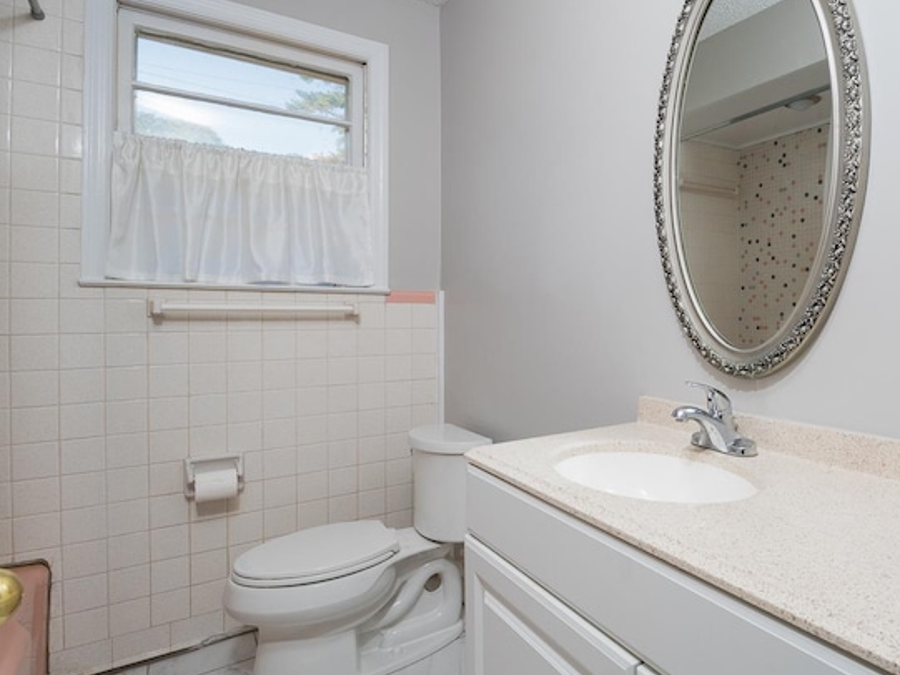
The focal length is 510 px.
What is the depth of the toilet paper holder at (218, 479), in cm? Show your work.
Edges: (184, 481), (244, 481)
Physical size ~ 21.1 cm
Size in pixels = 244 - 184 = 60 px
Depth = focal length * physical size / size in pixels = 510 * 21.1 / 60 = 179.3 cm
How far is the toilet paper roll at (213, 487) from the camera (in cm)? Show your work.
Edges: (193, 489), (239, 483)
Physical size ~ 15.8 cm
Size in pixels = sqrt((239 - 193)**2 + (489 - 483)**2) = 46 px
Depth = focal length * physical size / size in pixels = 510 * 15.8 / 46 = 175.2 cm
